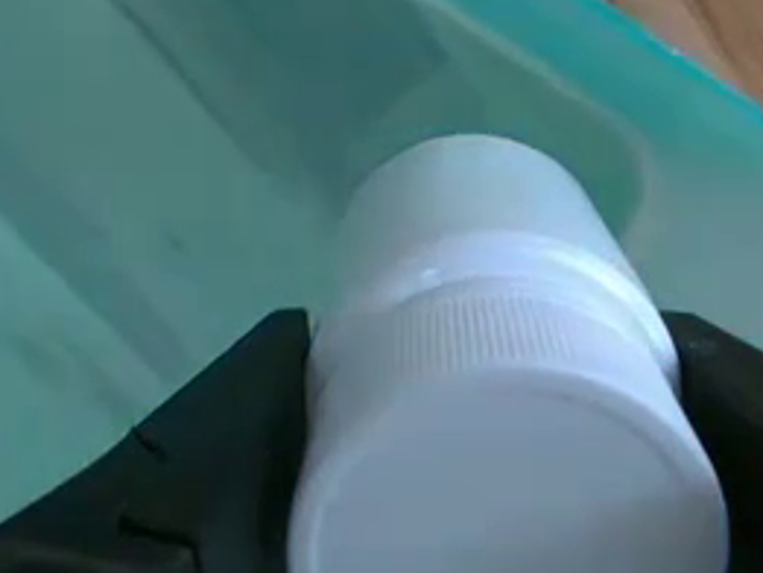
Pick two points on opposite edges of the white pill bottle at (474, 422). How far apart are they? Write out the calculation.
True size ≈ 3.0 cm
Edge pixels: (311, 422), (688, 422)
Size in pixels = 688 - 311 = 377 px
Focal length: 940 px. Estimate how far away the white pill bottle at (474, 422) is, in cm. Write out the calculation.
Depth = focal length × true size / size in pixels = 940 × 3.0 / 377 = 7.5 cm
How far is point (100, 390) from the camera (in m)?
0.190
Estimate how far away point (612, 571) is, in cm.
7.3
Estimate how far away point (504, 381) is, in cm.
6.9
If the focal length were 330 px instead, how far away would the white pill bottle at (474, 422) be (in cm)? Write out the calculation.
Depth = focal length × true size / size in pixels = 330 × 3.0 / 377 = 2.6 cm
